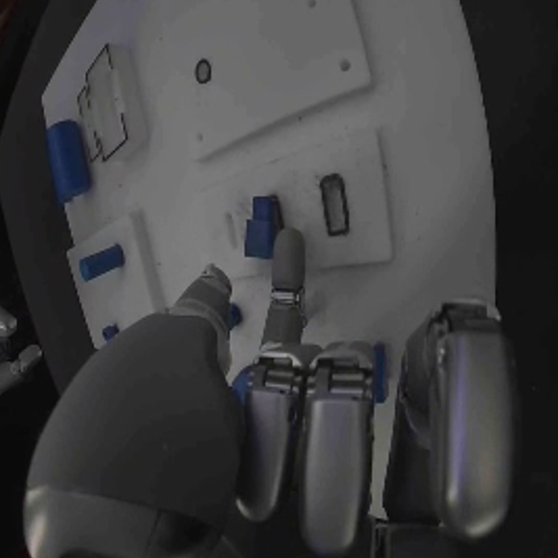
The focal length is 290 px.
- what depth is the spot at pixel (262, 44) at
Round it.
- Around 13 cm.
